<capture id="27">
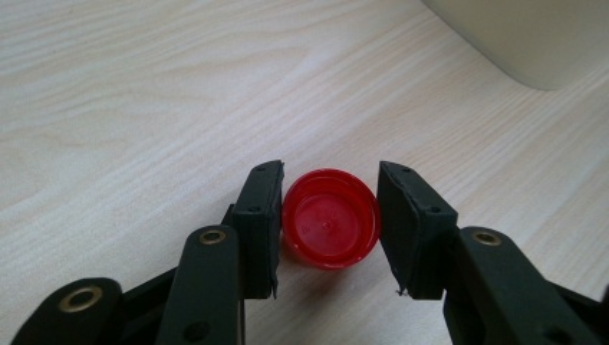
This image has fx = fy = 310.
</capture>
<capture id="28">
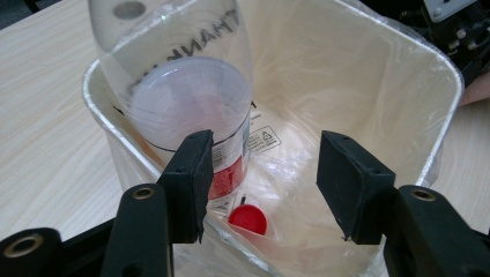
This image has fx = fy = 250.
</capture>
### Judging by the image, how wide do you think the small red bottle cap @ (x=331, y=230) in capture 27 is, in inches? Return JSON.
{"value_in": 1.1}

